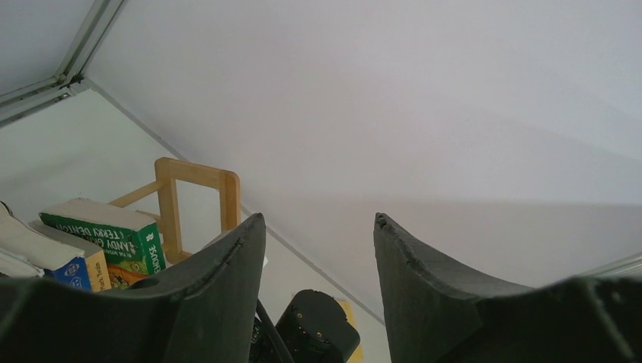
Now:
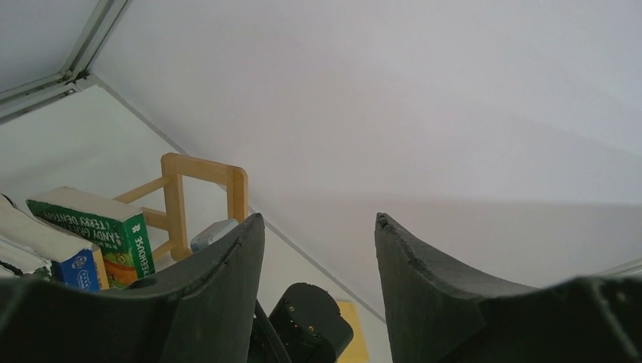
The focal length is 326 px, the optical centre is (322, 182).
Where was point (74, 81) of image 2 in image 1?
[68, 85]
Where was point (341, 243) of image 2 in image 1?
[336, 244]
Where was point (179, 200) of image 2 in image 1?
[173, 203]
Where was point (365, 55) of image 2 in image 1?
[357, 59]
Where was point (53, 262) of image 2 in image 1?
[46, 271]
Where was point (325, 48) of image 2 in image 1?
[317, 52]
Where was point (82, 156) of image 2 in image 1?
[77, 160]
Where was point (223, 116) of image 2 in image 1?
[218, 119]
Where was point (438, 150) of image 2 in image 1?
[431, 152]
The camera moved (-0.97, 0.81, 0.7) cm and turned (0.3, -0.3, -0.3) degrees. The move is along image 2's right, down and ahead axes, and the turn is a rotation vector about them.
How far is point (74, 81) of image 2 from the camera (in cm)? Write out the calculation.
Same point in image 1: (68, 85)
Lens distortion: small
With the camera's turn undone = (68, 85) rotated by (-0.3, 0.3, 0.3) degrees = (72, 86)
Parallax in y = 86 - 81 = 5 px, too small to triangulate
Depth ~ 64.6 cm
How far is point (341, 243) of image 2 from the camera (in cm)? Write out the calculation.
Same point in image 1: (336, 244)
Lens distortion: small
With the camera's turn undone = (336, 244) rotated by (-0.3, 0.3, 0.3) degrees = (337, 246)
Parallax in x = 337 - 341 = -4 px, too small to triangulate
Depth ~ 87.7 cm
